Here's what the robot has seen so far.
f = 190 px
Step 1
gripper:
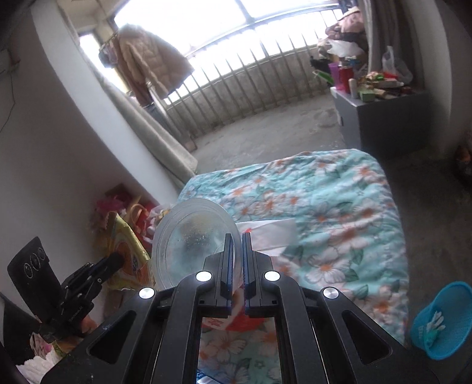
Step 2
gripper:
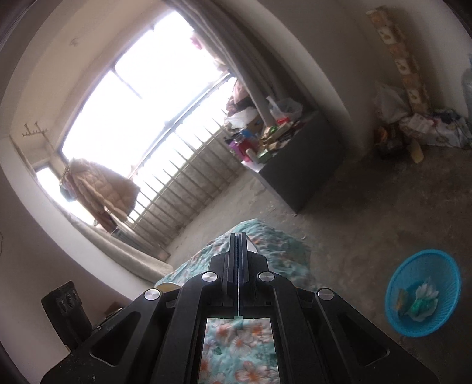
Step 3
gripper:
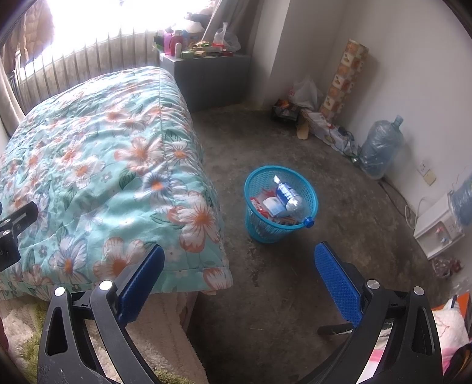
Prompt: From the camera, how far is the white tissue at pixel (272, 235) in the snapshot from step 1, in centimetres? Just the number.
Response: 30.9

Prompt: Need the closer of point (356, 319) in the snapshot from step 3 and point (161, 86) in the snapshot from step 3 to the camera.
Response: point (356, 319) in the snapshot from step 3

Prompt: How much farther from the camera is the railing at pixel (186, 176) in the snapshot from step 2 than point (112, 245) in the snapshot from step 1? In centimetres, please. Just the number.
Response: 217.3

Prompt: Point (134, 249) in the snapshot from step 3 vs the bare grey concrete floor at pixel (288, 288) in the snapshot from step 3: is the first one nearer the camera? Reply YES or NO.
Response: YES

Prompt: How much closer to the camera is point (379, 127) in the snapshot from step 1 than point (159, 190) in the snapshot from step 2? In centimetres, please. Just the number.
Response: 163.9

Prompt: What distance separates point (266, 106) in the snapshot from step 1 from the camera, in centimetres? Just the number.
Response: 206.2

